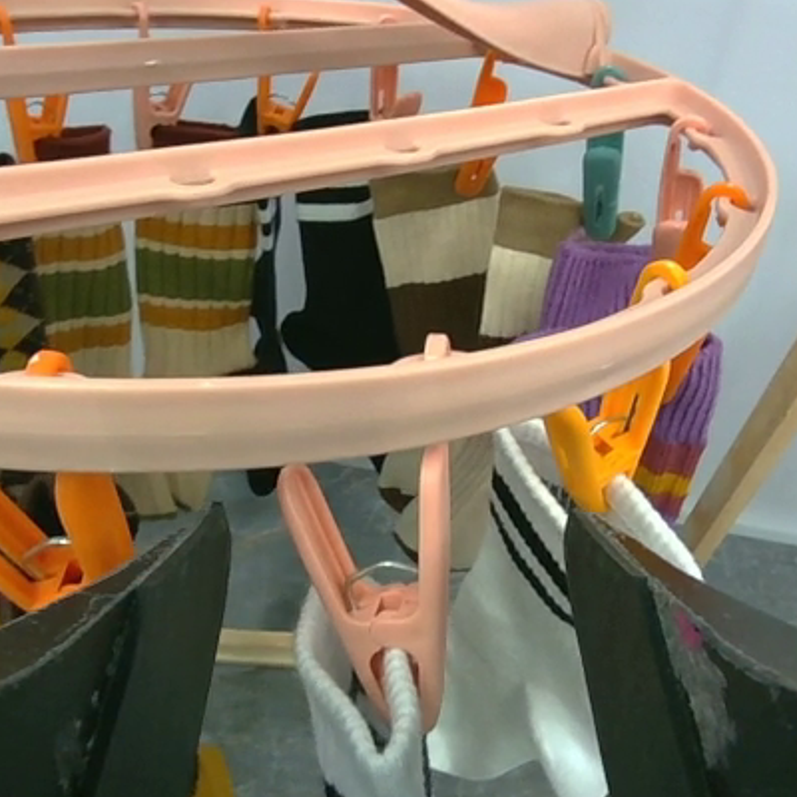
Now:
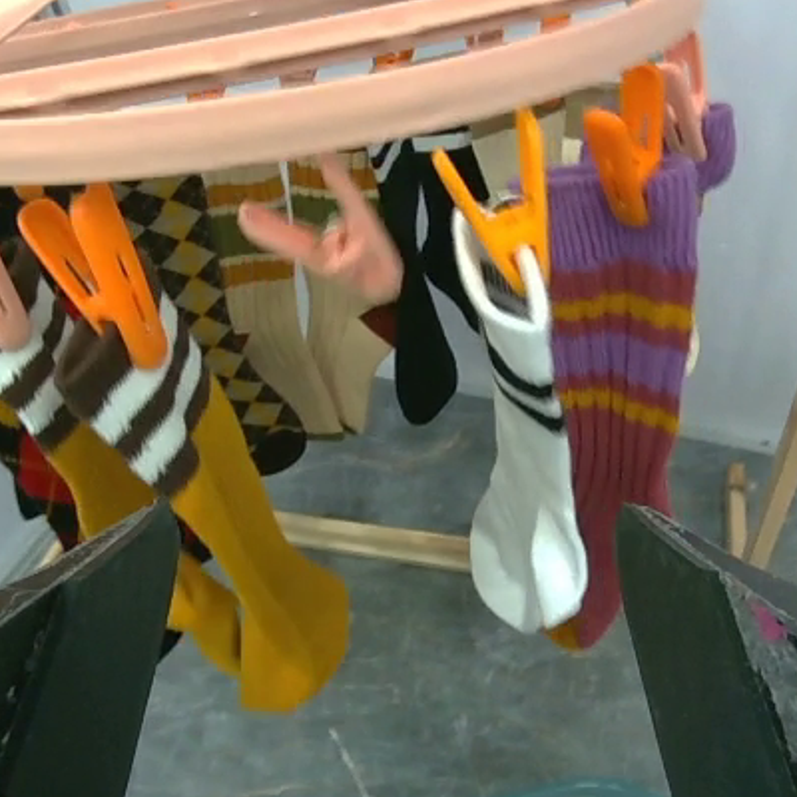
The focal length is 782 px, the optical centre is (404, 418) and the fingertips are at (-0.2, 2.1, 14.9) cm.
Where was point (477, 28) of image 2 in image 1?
[486, 153]
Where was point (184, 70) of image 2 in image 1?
[140, 194]
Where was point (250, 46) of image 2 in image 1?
[225, 161]
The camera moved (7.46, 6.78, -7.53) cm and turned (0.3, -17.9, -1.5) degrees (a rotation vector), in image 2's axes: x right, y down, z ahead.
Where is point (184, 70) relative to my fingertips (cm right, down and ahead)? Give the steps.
Match in image 1: (140, 194)
Lens distortion: small
Without the rotation = (140, 194) rotated by (-0.3, 17.9, 1.5) degrees = (399, 206)
Shift in x = 399 − 184 = 215 px
Pixels from centre = 399 − 404 = -5 px
Depth = (focal length × move right − pixels from centre × move ahead) / shift = (782 × 7.46 − (-5) × (-7.53)) / 215 = (5833.72 − 37.65) / 215 = 5796.07 / 215 = 27.0 cm
Right of the camera ≈ -7.7 cm
Down from the camera ≈ -12.1 cm
From the fingertips = (right, down, depth) − fingertips = (-7.7, -12.1, 27.0) − (-0.2, 2.1, 14.9) = (-7.5, -14.2, 12.1) cm
Would the fingertips close on that exact spot? no
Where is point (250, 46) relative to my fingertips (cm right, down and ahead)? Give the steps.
Match in image 1: (225, 161)
Lens distortion: small
Without the rotation = (225, 161) rotated by (-0.3, 17.9, 1.5) degrees = (479, 169)
Shift in x = 479 − 250 = 229 px
Pixels from centre = 479 − 404 = 75 px
Depth = (focal length × move right − pixels from centre × move ahead) / shift = (782 × 7.46 − 75 × (-7.53)) / 229 = (5833.72 − (-564.75)) / 229 = 6398.47 / 229 = 27.9 cm
Right of the camera ≈ -5.6 cm
Down from the camera ≈ -13.4 cm
From the fingertips = (right, down, depth) − fingertips = (-5.6, -13.4, 27.9) − (-0.2, 2.1, 14.9) = (-5.4, -15.5, 13.0) cm
Would the fingertips close on that exact spot? no
